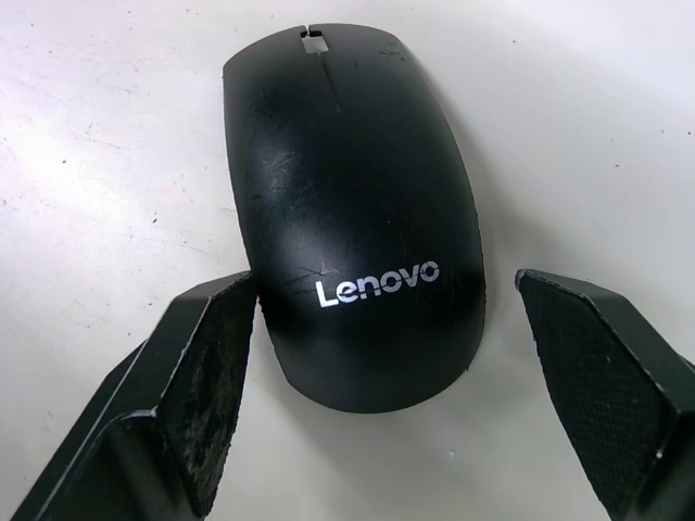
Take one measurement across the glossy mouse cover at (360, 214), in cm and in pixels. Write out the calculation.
Actual size ≈ 5.7 cm
Edge pixels: (244, 243), (470, 187)
Size in pixels = √((470 − 244)² + (243 − 187)²) = 233 px
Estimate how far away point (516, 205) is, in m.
0.117
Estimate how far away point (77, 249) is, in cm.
11.3
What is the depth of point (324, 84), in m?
0.109
